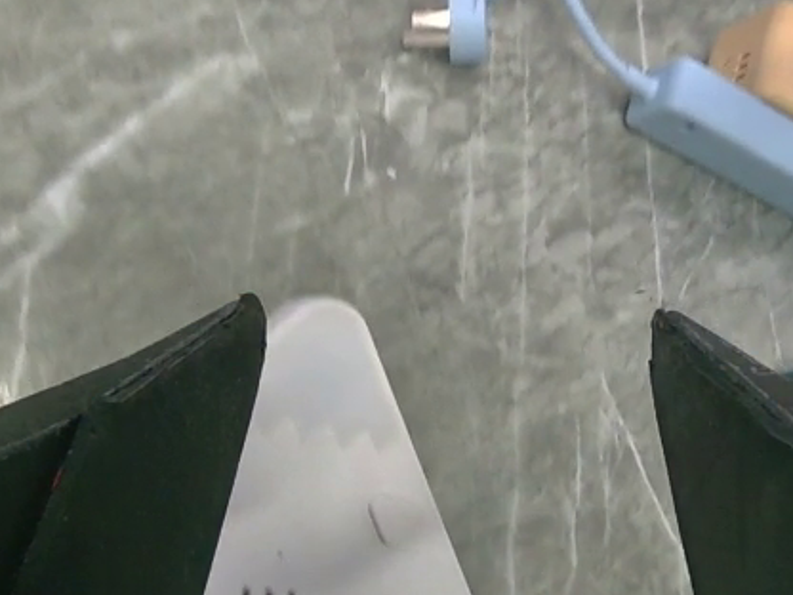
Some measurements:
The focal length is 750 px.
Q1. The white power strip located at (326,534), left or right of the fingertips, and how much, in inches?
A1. The side offset from the fingertips to the white power strip located at (326,534) works out to 1.6 in to the left.

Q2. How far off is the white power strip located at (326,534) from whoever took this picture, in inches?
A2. In camera coordinates, the white power strip located at (326,534) has a depth of 8.5 in.

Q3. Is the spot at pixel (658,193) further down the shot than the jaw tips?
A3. No.

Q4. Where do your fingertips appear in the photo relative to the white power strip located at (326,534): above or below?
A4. In the photo, the fingertips are above the white power strip located at (326,534).

